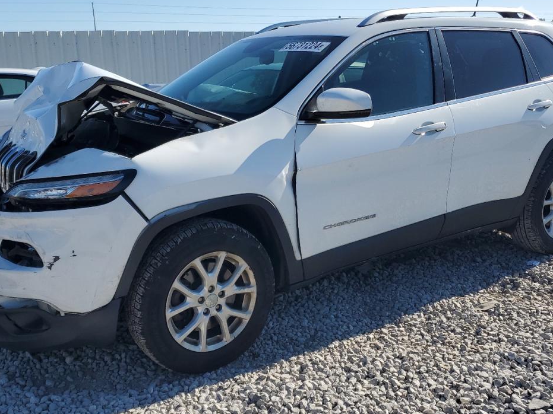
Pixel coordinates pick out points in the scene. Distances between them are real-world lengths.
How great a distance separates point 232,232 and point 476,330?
1.68 m

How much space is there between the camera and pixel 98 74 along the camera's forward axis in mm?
2850

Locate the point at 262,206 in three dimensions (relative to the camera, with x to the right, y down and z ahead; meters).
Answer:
(-0.07, 0.00, 3.02)

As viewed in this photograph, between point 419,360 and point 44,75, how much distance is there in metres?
2.70

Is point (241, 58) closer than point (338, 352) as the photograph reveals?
No

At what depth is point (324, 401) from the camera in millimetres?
2857

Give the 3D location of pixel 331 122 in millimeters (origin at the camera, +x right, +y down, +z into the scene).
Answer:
(310, -482, 3312)

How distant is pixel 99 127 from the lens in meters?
3.46

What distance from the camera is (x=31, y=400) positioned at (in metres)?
2.88

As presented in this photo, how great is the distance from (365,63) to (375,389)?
1918mm

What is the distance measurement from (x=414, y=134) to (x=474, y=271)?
1.44m

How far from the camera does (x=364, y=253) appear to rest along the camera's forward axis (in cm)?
355

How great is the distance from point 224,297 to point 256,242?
0.33 m

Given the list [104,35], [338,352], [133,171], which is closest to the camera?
[133,171]

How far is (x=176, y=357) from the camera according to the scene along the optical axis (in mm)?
2941

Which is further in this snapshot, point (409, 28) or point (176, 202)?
point (409, 28)

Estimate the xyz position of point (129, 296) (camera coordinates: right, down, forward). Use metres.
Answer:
(-0.72, 0.44, 2.83)

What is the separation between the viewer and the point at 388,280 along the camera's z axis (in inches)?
168

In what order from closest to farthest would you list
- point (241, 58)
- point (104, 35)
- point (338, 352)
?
point (338, 352), point (241, 58), point (104, 35)

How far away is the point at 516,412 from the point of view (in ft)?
9.09

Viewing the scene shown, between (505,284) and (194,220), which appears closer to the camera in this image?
(194,220)

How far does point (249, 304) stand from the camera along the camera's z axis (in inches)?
123

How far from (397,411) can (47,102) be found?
7.89 ft
